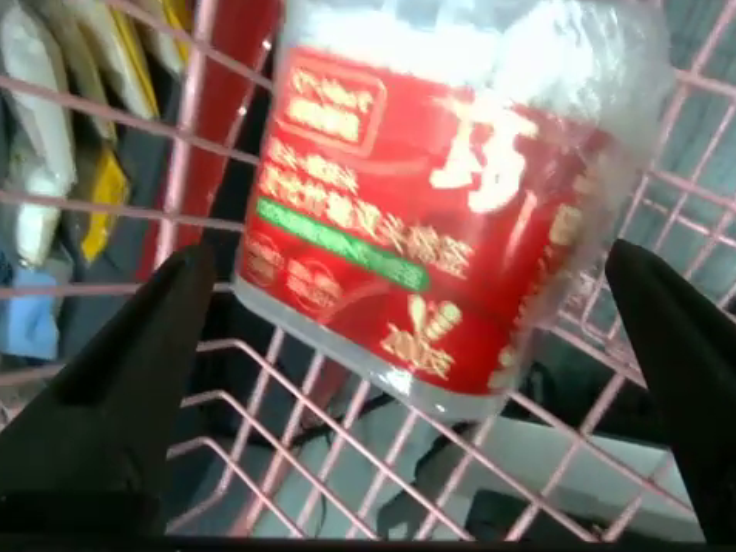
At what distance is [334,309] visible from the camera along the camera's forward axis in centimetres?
15.4

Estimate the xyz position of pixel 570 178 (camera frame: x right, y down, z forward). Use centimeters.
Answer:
(5.0, -2.4, 12.8)

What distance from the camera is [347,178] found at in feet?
0.474

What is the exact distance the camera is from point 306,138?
14.9 centimetres

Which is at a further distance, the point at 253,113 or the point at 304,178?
the point at 253,113

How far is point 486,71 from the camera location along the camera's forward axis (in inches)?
4.93

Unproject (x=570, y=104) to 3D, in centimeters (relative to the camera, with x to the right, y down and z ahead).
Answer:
(4.8, -4.1, 12.1)

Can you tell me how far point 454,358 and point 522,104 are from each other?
7.0 centimetres

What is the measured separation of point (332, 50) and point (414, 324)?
8.1 centimetres

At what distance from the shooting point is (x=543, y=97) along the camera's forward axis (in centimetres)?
12.2

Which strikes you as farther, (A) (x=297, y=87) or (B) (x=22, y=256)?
(B) (x=22, y=256)

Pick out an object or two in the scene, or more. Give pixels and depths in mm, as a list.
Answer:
- red-and-white wrapped pack (432, 199): 135 mm

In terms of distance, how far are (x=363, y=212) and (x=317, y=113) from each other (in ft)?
0.105

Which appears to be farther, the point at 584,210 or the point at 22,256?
the point at 22,256

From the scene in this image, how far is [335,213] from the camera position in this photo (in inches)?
5.81

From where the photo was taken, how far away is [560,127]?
0.123 metres

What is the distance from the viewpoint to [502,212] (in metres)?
0.130
